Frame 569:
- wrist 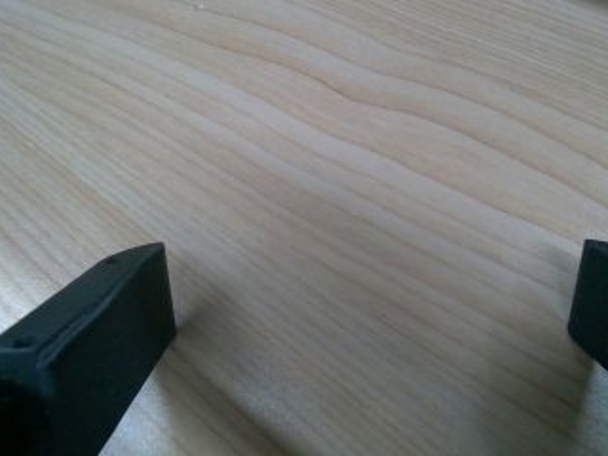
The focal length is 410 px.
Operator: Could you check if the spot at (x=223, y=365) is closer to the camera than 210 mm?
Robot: yes
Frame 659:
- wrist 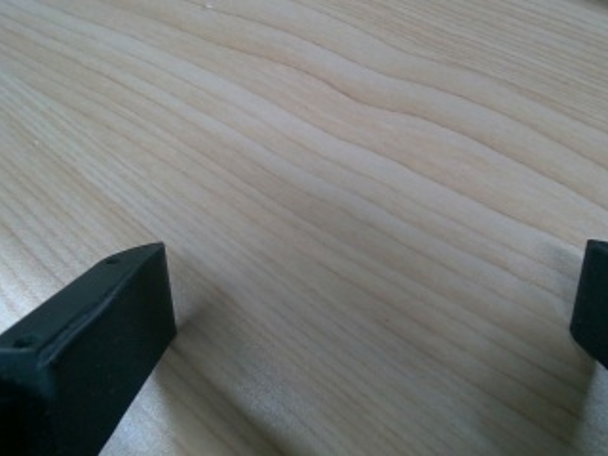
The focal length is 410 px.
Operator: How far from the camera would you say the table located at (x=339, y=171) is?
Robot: 128 mm
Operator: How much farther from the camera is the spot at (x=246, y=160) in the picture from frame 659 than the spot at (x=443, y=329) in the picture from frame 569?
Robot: 28 mm
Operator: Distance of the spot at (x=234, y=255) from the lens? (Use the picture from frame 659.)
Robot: 117 mm
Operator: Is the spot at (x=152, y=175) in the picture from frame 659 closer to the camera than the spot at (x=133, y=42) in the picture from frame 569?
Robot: yes
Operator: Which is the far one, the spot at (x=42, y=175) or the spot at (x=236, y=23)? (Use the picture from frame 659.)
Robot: the spot at (x=236, y=23)
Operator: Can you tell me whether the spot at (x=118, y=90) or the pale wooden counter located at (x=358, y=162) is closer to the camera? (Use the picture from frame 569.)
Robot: the pale wooden counter located at (x=358, y=162)
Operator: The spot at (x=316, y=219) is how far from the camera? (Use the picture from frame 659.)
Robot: 120 mm
